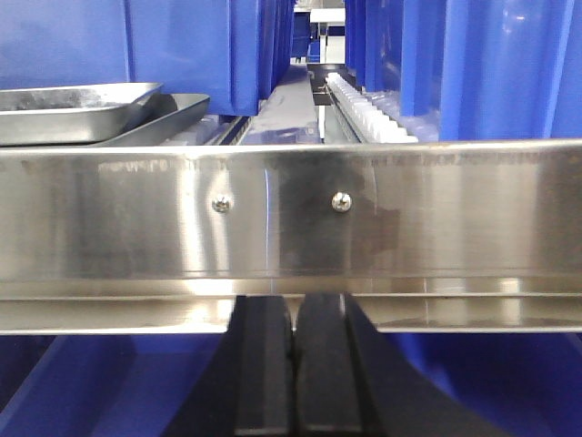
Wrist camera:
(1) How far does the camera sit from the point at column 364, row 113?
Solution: 465 mm
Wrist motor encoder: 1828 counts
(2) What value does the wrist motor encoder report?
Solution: 1828 counts
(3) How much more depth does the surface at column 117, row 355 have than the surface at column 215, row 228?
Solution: 686 mm
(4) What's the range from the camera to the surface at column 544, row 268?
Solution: 216 mm
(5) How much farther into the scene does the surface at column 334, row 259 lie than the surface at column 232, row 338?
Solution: 126 mm
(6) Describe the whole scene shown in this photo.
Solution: A shiny metal frame with two screws on its front stretches across the view, with metal trays resting on the left and a row of small white pieces running back on the right. Tall blue panels stand behind it, and more blue shows below. Dark gripper fingers poke in from the bottom edge.
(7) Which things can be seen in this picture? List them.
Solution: Metal frame, screws, metal trays, white row of pieces, blue panels, dark gripper fingers
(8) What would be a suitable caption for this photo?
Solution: A robot gripper faces a shiny metal frame surrounded by blue panels.
